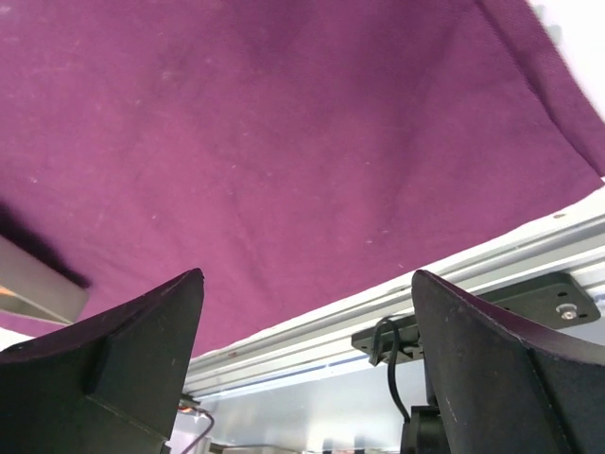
As for the spot at (146, 82) and the spot at (133, 417), the farther away is the spot at (146, 82).
As for the spot at (486, 112) and the spot at (250, 178), the farther away is the spot at (250, 178).
As for the spot at (146, 173) and the spot at (308, 47), the farther away is the spot at (146, 173).
Measured from the camera, the spot at (398, 259) is 26 centimetres away.
The spot at (398, 259) and the spot at (146, 82) sit about 18 centimetres from each other.
In the real scene, the spot at (146, 173) and the spot at (250, 178) are separated by 6 centimetres, point to point.
